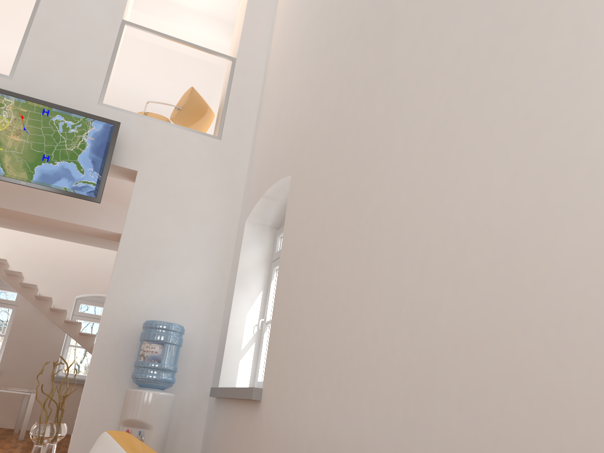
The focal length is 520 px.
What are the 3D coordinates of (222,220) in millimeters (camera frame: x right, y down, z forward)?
(-844, -65, 5525)

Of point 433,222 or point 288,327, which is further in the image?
point 288,327

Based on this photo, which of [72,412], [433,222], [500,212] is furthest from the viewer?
[72,412]

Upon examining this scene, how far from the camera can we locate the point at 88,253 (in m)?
11.0

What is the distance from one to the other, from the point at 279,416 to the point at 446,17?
2.37 meters

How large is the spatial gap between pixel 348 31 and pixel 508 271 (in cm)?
252

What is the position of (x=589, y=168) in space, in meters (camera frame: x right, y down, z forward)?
(0.78, -0.16, 1.43)

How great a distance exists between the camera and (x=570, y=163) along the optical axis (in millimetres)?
1493

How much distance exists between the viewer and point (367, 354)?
2332 millimetres

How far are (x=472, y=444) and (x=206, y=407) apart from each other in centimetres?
379

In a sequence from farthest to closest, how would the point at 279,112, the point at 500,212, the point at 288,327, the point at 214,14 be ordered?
the point at 214,14 > the point at 279,112 > the point at 288,327 > the point at 500,212

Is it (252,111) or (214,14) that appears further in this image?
(214,14)

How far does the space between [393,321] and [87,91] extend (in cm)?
446

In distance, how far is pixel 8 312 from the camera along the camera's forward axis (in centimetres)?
1201

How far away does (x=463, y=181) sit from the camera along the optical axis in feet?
6.41

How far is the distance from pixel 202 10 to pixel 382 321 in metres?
7.89

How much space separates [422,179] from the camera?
2.24 m

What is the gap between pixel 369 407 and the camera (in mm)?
2211

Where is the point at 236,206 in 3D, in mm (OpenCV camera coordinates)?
(-708, -219, 5631)

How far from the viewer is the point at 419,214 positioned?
220 cm

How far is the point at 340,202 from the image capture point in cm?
304

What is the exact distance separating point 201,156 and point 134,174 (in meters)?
0.72

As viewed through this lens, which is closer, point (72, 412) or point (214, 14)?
point (214, 14)
